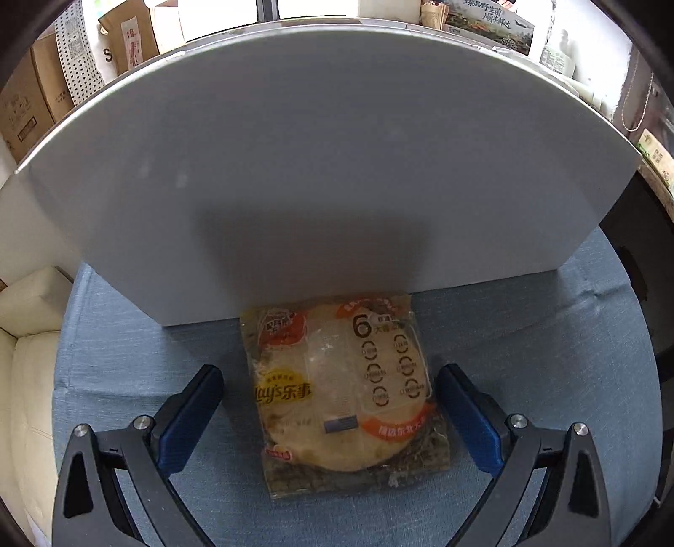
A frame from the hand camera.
is pixel x=178, y=246 behind pixel x=390, y=338 depth-wise
Yes or no? no
What's the camera depth reading for pixel x=247, y=269 in cm? 9.5 centimeters
Could you estimate how far pixel x=279, y=478 is from the camera in cm? 9.2 centimeters
